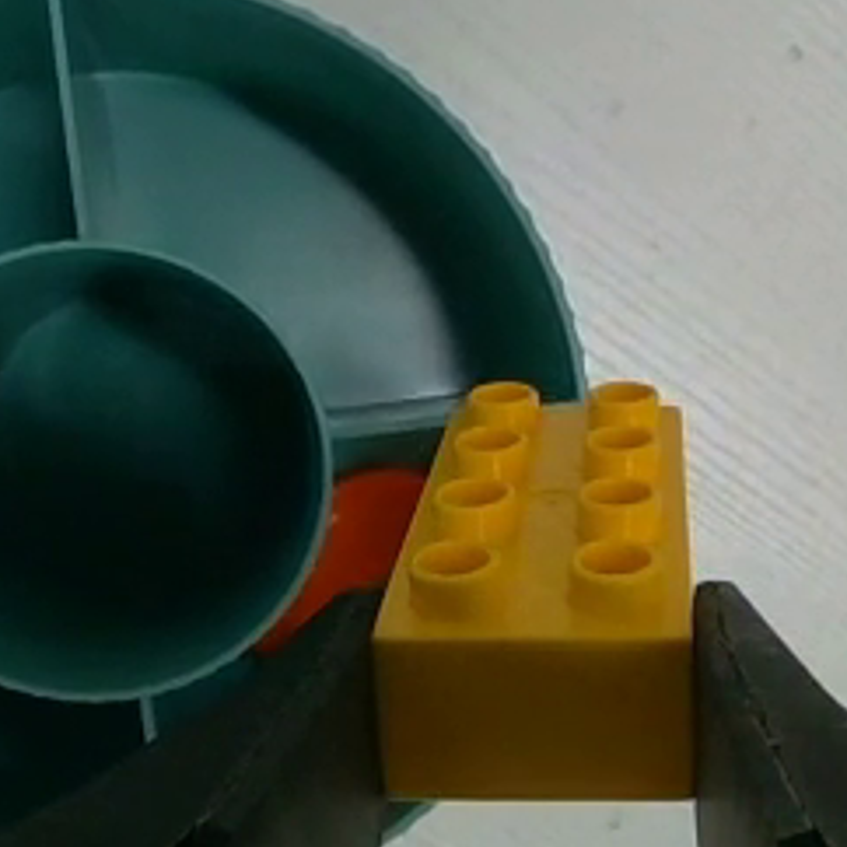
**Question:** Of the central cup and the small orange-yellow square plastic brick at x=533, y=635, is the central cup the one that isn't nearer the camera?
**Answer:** Yes.

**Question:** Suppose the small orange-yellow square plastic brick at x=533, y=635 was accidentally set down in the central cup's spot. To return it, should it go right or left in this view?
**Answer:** Right.

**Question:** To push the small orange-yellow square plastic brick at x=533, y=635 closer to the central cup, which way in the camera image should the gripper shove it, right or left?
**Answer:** Left.

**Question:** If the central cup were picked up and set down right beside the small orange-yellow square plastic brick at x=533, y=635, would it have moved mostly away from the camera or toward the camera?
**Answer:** Toward the camera.

